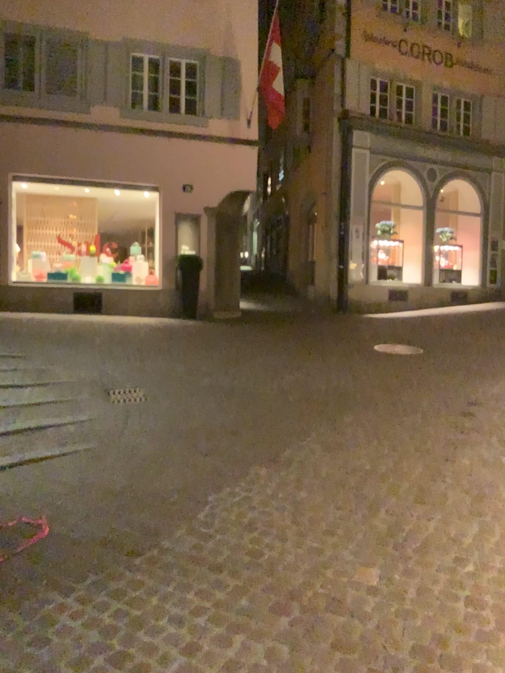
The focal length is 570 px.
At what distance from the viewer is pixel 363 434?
15.5ft

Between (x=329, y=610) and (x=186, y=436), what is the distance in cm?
237

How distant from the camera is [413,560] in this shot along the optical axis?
112 inches

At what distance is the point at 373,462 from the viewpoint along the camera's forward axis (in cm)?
414

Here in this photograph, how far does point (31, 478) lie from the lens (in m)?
3.79

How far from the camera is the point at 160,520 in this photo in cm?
328

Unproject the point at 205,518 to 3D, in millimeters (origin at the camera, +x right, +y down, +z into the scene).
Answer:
(-272, 1110, 3320)

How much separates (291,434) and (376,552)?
6.14 feet

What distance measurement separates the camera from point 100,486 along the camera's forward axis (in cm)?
371

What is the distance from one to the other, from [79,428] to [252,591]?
8.53ft

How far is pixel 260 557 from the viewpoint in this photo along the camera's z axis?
2.90m

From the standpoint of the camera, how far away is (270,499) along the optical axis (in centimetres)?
357

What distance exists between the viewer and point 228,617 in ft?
8.00

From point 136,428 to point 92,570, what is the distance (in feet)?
6.69

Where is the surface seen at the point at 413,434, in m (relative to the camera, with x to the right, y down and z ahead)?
(1.34, 0.87, 4.70)

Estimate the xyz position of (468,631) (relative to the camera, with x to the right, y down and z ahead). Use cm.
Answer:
(89, 124, 232)

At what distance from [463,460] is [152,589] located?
99.5 inches
